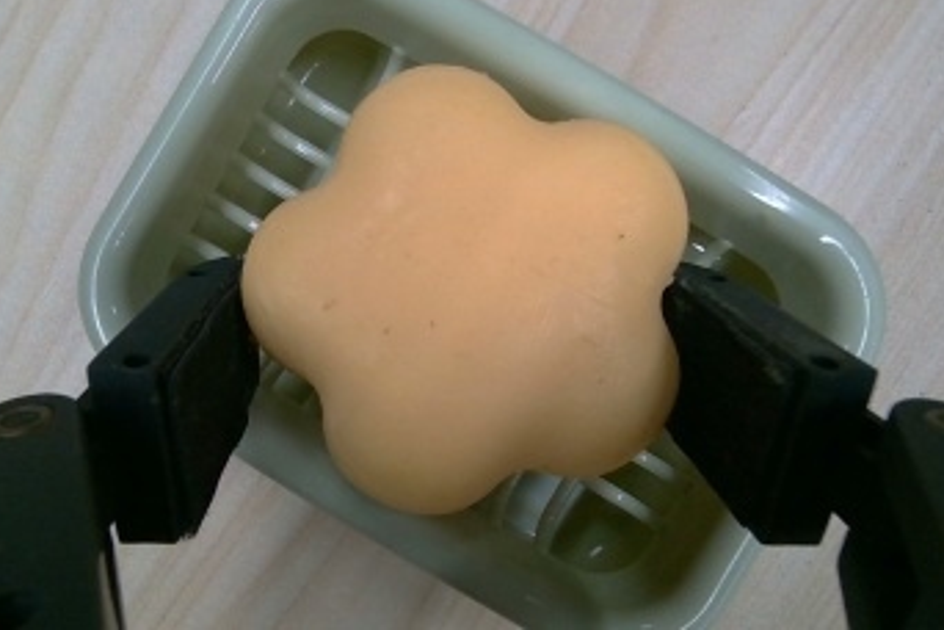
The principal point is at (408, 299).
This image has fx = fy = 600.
Please provide the camera-relative position of the orange flower-shaped soap as an (x, y, z) triple in centimetres, using the convention x right, y down, z forward. (0.6, -0.3, 7.9)
